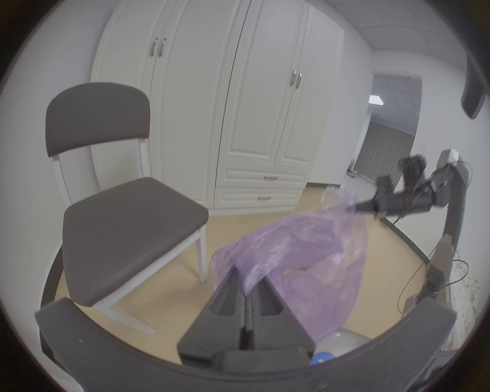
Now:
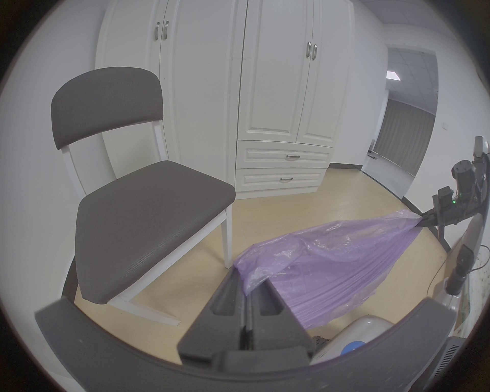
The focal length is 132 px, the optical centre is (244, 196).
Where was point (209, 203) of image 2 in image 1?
[184, 224]
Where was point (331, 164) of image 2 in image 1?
[308, 184]
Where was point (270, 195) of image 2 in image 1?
[248, 213]
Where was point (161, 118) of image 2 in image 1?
[147, 136]
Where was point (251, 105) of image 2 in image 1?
[233, 128]
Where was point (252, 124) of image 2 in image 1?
[233, 146]
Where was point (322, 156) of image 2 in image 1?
[299, 177]
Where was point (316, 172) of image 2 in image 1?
[292, 192]
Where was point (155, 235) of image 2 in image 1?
[136, 250]
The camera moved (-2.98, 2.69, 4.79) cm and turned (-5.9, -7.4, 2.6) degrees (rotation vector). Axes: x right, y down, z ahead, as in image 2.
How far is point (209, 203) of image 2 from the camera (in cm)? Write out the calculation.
Match in image 1: (184, 224)
Lens distortion: small
Without the rotation = (184, 224) rotated by (5.9, 7.4, -2.6) degrees = (205, 211)
Shift in y = 211 - 203 = 8 px, too small to triangulate
Estimated depth ≈ 27.9 cm
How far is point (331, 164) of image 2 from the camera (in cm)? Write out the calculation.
Match in image 1: (308, 184)
Lens distortion: too large to triangulate
Estimated depth ≈ 172.1 cm
